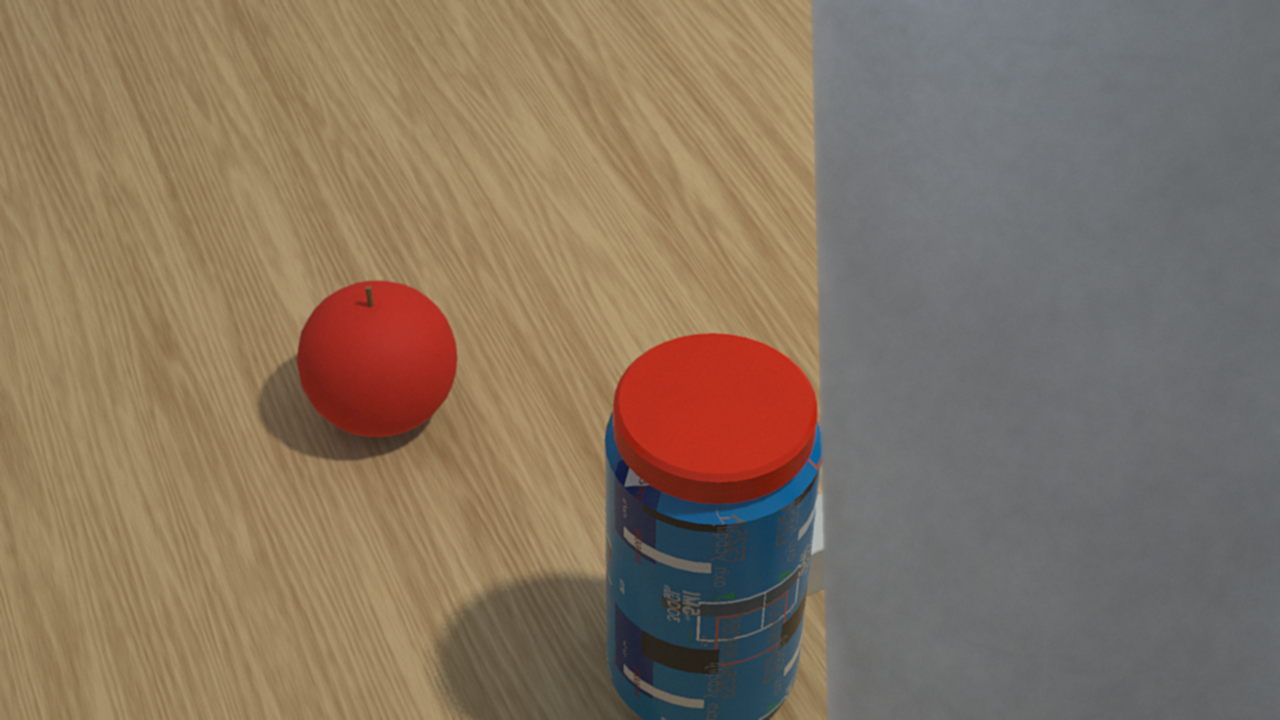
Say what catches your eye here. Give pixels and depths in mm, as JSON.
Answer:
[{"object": "jar", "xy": [709, 527], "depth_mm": 637}]

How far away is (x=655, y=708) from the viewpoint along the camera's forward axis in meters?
0.721

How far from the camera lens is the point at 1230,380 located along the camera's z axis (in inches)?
7.47

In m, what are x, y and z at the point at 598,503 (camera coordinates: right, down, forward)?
(-0.018, 0.061, 0.815)

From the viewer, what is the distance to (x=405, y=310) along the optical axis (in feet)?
2.653

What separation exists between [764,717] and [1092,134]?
0.577m

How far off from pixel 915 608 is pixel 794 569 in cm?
45.3

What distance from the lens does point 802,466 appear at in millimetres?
643

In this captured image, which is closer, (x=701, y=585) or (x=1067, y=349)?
(x=1067, y=349)

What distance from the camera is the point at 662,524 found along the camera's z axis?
2.108ft

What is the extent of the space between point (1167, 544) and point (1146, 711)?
26 millimetres

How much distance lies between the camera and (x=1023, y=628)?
0.215 m

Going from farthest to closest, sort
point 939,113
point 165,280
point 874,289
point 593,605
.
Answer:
point 165,280, point 593,605, point 874,289, point 939,113

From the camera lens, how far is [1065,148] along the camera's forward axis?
0.177 meters

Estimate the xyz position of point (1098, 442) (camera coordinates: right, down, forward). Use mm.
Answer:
(47, 8, 196)

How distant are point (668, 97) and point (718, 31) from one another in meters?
0.066

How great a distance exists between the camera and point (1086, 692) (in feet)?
0.715

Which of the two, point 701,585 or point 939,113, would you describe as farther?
point 701,585
